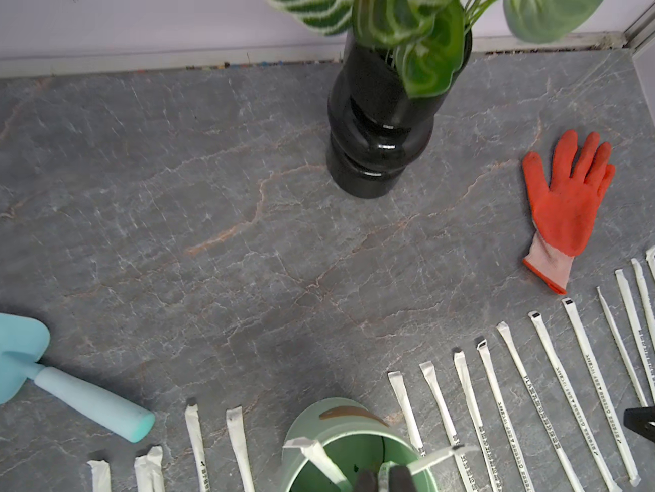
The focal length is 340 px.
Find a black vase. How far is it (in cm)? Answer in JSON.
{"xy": [383, 124], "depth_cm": 28.4}
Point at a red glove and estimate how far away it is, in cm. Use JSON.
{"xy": [563, 205], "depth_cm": 45.8}
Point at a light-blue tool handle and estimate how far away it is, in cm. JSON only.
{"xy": [128, 419], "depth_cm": 28.9}
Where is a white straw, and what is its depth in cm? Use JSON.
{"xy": [459, 354], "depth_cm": 39.7}
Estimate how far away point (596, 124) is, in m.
0.510
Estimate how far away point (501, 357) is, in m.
0.416
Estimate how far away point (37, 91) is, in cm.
33.9
